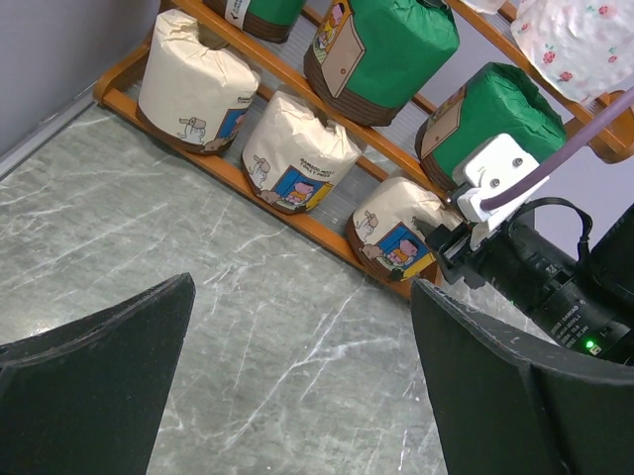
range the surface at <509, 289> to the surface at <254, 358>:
0.256 m.
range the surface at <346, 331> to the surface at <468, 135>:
0.262 m.
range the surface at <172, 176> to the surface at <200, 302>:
0.156 m.
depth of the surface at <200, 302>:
0.406 m.
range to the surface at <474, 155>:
0.258 m.
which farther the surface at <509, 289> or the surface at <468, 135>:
The surface at <468, 135>.
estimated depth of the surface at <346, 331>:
0.478 m.
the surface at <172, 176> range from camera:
0.456 m.
